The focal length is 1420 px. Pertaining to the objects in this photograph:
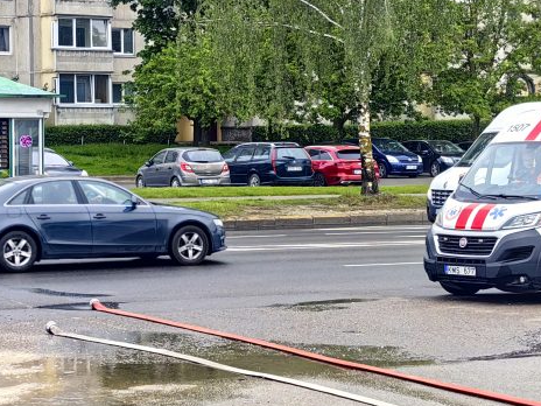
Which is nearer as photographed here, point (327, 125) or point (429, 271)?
point (429, 271)

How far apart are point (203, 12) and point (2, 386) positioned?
1162 inches

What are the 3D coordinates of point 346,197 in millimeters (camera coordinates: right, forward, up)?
(1960, 36616, 136)

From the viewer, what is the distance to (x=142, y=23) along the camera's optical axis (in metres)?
61.2

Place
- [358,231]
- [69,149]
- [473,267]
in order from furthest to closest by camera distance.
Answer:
1. [69,149]
2. [358,231]
3. [473,267]

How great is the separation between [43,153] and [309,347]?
28229 mm

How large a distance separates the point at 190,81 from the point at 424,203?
2282 centimetres

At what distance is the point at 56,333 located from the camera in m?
13.8

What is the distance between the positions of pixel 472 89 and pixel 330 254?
20.7 metres

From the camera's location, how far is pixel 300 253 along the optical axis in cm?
2391

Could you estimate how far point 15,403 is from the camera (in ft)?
33.8

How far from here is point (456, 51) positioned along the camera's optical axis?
143 ft

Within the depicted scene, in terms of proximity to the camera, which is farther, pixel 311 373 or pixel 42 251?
pixel 42 251

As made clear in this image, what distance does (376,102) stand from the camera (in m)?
59.3

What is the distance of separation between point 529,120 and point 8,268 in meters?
7.62

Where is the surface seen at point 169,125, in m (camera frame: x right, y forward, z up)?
(-4.49, 63.21, 3.45)

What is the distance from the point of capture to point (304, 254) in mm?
23643

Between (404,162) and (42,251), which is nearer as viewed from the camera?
(42,251)

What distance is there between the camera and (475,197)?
57.4 feet

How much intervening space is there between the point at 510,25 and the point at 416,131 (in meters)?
29.4

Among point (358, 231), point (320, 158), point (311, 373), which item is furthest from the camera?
point (320, 158)

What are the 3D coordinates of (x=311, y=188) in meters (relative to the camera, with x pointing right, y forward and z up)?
(1.29, 44.56, 0.46)

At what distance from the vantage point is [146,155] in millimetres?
64512
